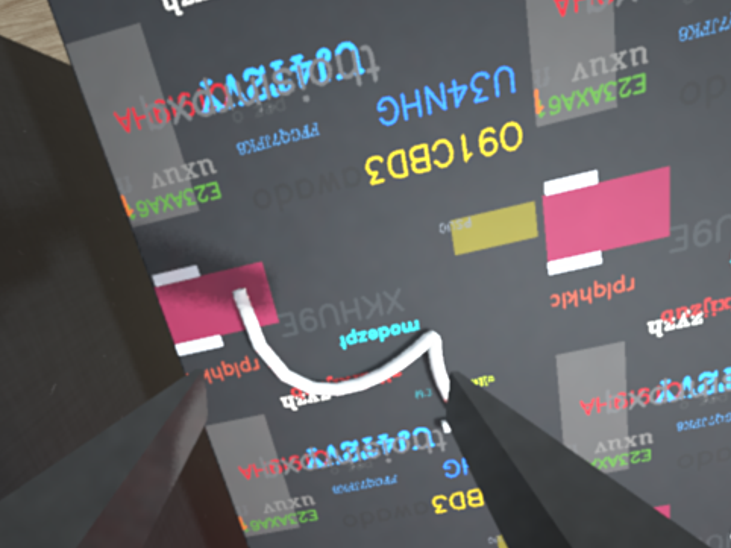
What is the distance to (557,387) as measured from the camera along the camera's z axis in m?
0.230

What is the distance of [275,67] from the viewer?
18.3 cm

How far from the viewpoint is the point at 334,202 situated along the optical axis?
7.81 inches

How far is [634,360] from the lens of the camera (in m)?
0.230

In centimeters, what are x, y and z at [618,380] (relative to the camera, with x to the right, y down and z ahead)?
(13.2, 5.7, 23.2)

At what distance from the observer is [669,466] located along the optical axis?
0.811ft

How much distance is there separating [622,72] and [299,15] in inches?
5.51

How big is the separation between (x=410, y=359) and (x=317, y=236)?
0.255 feet

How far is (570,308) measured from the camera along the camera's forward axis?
0.722 feet

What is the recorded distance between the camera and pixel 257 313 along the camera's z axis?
0.207 meters

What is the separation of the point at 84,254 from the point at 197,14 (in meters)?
0.191

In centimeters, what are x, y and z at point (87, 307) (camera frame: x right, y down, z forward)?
(-19.3, 2.3, 26.9)

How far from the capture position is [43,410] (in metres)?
0.209

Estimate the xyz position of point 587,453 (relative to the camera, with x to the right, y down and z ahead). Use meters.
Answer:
(0.123, 0.101, 0.241)

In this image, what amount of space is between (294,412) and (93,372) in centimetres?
14.8

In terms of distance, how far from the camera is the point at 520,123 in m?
0.198
